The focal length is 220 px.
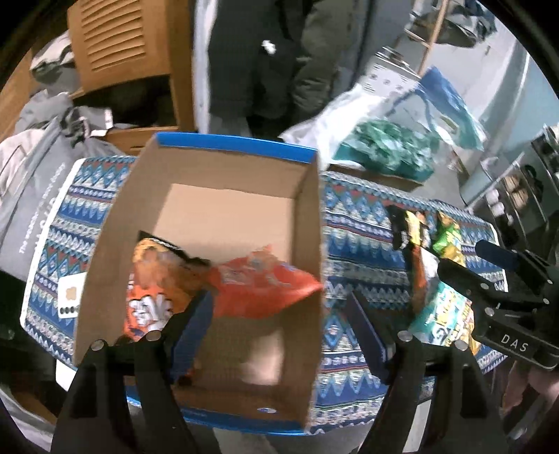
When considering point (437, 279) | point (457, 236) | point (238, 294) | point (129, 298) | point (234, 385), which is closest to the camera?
point (238, 294)

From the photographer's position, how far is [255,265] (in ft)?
0.731

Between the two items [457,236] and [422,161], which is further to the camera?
[422,161]

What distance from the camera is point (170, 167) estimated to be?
0.974 ft

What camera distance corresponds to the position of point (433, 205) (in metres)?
0.387

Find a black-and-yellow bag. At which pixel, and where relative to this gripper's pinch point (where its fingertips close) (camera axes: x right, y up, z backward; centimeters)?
(408, 230), offset (22.9, 4.3, -19.7)

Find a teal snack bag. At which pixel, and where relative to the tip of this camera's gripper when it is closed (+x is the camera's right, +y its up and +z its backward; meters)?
[444,314], offset (0.247, -0.083, -0.102)

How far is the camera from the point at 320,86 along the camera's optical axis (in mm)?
394

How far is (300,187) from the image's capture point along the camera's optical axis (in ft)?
1.036

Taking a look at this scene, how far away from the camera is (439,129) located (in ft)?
1.192

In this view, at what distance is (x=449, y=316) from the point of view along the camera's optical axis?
22.9 cm

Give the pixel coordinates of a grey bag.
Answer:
(38,195)

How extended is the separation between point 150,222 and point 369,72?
731 mm

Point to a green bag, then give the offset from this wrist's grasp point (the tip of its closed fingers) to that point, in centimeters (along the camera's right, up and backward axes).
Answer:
[447, 240], offset (32.6, 2.4, -19.0)

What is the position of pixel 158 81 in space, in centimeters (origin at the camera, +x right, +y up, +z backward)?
(-39.1, 50.1, -48.2)

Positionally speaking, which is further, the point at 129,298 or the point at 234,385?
the point at 234,385

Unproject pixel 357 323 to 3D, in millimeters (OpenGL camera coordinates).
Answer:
(38, -43, -93)

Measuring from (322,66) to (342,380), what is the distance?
0.562 m

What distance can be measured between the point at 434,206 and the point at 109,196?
2.208 feet

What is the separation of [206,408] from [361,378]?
199mm

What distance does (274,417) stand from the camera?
0.482 ft
